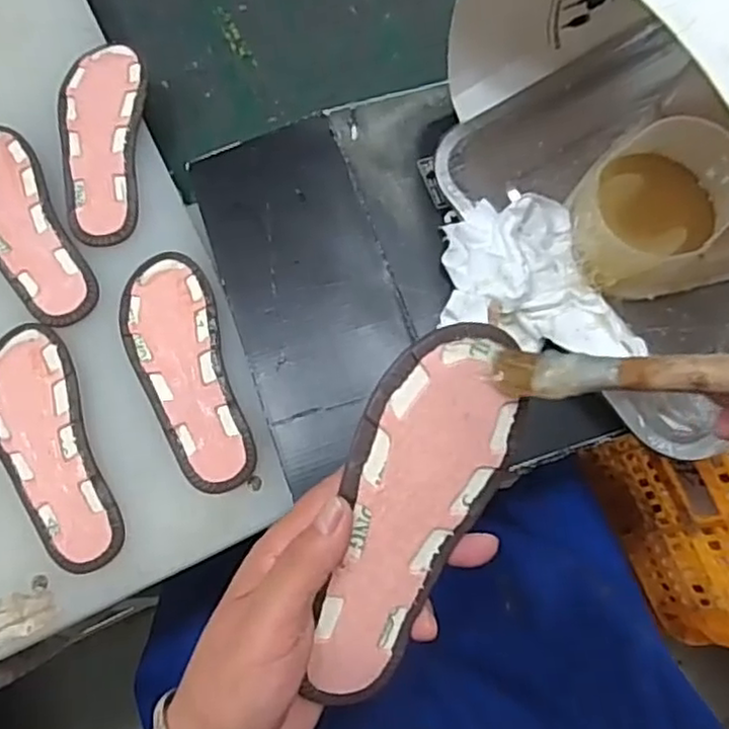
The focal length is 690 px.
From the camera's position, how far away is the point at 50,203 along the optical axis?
0.512 m

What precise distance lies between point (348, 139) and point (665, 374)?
0.371 m

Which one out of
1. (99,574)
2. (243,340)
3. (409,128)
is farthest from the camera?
(409,128)

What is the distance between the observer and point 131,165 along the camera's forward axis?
1.732 ft

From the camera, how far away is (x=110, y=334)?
19.14 inches

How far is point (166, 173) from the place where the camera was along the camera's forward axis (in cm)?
54.4

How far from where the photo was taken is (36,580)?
0.444 metres

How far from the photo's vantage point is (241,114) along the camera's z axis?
2.004 ft

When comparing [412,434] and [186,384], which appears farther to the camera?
[186,384]

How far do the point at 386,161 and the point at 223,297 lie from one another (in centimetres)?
16.4

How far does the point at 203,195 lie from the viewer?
53.1 centimetres

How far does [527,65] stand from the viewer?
1.854 feet

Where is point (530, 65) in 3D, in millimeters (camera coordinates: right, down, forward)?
(130, -237, 566)

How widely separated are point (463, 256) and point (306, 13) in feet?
1.024

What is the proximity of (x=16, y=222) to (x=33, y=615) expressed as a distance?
0.930ft

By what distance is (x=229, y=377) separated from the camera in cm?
48.2

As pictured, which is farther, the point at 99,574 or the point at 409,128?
the point at 409,128

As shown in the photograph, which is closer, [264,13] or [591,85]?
[591,85]

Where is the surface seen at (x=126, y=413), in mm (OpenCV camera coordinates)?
(-167, 34, 470)

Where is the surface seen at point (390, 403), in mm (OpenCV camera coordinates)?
(10, 16, 282)

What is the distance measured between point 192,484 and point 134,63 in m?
0.341

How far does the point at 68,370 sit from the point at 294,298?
0.168m

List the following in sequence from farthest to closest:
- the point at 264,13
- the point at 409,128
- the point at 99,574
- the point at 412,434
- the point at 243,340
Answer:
1. the point at 264,13
2. the point at 409,128
3. the point at 243,340
4. the point at 99,574
5. the point at 412,434
